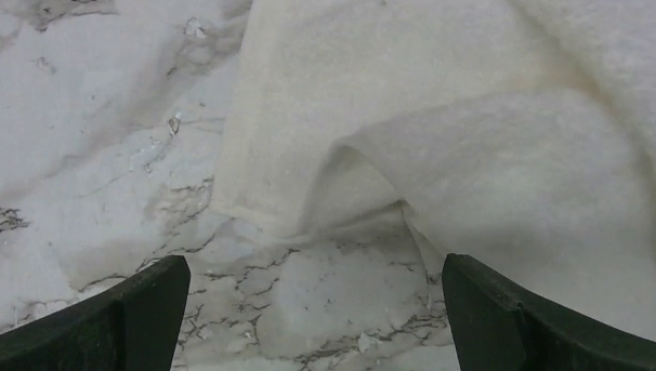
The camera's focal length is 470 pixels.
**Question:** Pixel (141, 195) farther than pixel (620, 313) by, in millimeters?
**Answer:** 59mm

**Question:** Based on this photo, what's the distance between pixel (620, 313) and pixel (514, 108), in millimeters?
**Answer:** 87mm

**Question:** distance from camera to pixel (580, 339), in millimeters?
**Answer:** 77mm

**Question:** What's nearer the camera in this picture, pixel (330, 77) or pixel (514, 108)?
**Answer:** pixel (514, 108)

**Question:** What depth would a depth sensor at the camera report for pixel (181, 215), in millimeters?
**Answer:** 225mm

